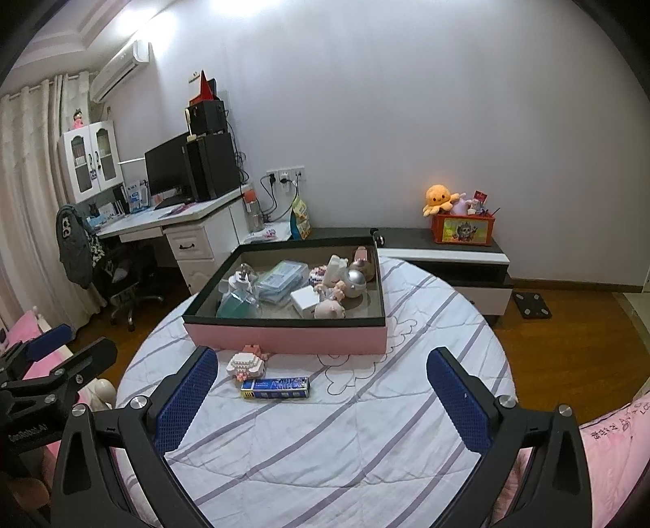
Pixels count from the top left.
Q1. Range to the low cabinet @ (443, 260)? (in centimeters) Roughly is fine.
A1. Its depth is about 107 cm.

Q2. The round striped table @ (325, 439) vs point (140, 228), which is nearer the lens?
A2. The round striped table @ (325, 439) is nearer.

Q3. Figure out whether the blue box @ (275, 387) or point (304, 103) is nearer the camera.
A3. The blue box @ (275, 387) is closest.

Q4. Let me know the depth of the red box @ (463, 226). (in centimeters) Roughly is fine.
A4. About 111 cm.

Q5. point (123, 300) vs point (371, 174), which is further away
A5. That's point (123, 300).

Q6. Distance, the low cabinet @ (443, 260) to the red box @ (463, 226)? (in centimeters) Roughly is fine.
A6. Around 24 cm.

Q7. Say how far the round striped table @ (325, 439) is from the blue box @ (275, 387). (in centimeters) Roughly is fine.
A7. Looks like 8 cm.

